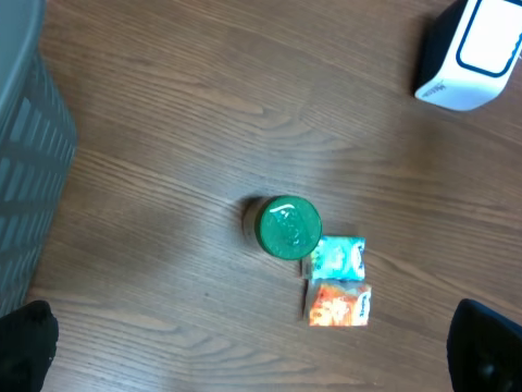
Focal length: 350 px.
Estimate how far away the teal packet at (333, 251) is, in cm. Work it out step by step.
True size ≈ 4.8 cm
Endpoints: (333, 277), (334, 236)
Size in the image = √((334 − 333)² + (277 − 236)²) = 41 px
Depth = focal length × true size / size in the image = 350 × 4.8 / 41 = 41.0 cm
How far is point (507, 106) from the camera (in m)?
0.497
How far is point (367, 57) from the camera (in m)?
0.466
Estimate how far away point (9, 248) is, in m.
0.256
